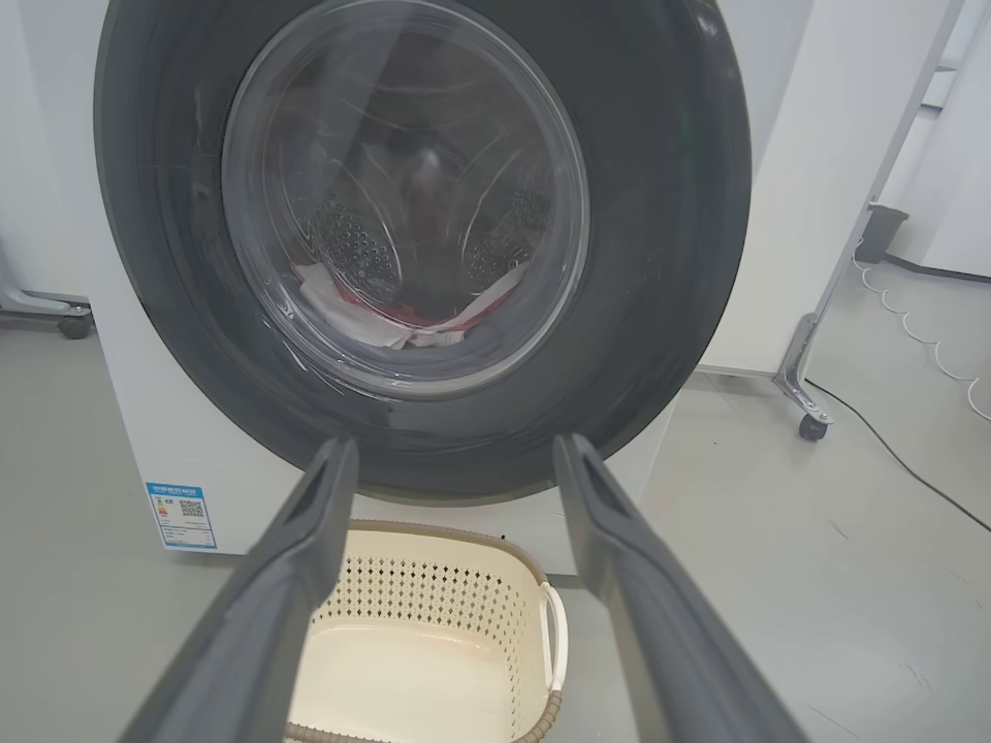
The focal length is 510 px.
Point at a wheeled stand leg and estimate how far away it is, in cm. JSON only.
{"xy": [816, 421], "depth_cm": 97.9}
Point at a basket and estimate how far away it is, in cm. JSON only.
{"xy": [430, 661], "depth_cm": 50.8}
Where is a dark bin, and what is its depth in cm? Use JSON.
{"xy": [871, 254], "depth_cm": 233.5}
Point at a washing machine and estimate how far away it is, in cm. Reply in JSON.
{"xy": [412, 199], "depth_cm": 44.9}
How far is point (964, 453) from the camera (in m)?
1.00
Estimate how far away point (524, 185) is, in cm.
41.4
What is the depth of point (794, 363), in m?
1.07
